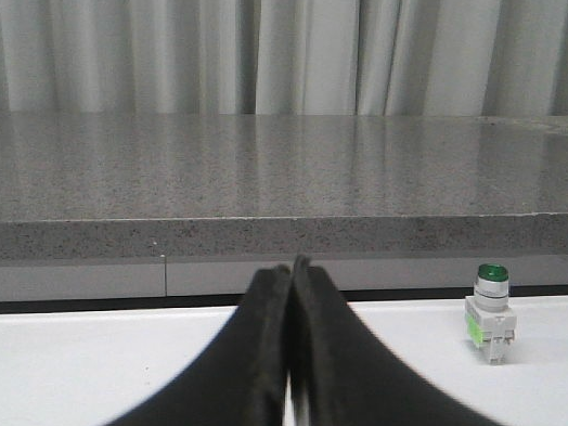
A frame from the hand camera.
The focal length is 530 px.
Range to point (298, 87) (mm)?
1060 mm

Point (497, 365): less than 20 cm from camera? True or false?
false

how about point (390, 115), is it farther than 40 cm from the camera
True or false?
true

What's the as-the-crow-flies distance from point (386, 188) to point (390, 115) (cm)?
53.0 cm

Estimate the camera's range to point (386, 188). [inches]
23.7 in

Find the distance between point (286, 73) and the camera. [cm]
105.4 cm

